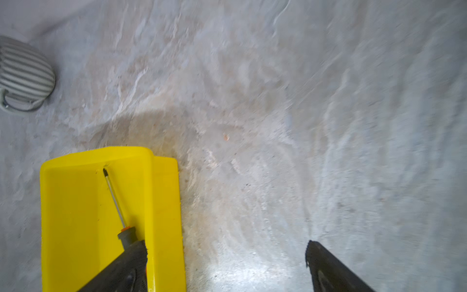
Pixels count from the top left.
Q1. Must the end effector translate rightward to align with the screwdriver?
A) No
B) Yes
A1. A) No

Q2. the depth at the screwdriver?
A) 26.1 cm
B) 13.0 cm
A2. A) 26.1 cm

